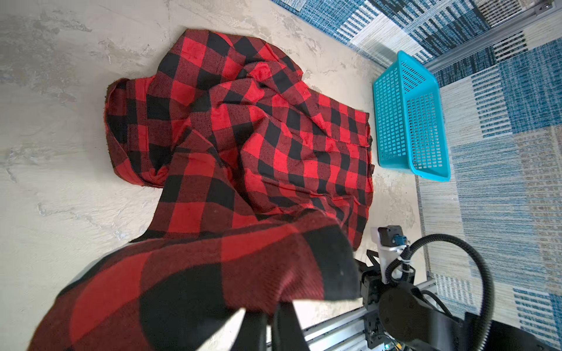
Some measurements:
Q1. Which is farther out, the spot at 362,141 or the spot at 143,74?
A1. the spot at 362,141

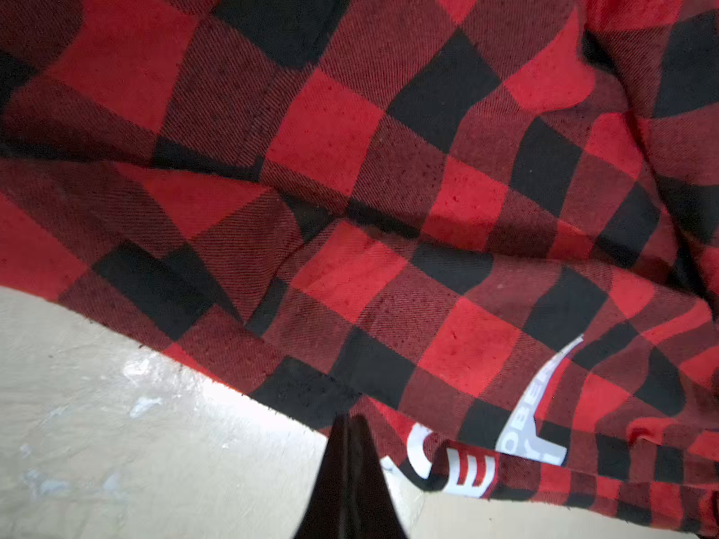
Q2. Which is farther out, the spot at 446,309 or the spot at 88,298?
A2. the spot at 446,309

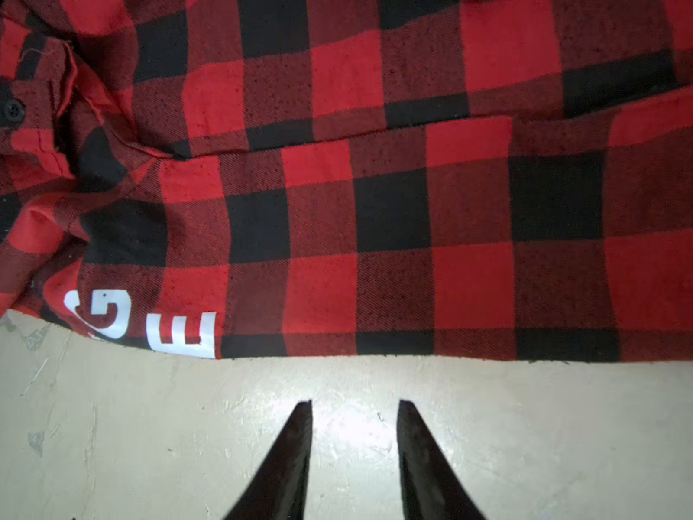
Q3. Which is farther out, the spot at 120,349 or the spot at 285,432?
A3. the spot at 120,349

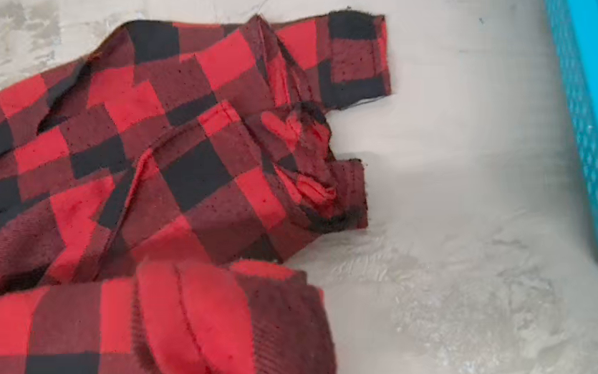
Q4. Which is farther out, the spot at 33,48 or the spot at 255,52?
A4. the spot at 33,48

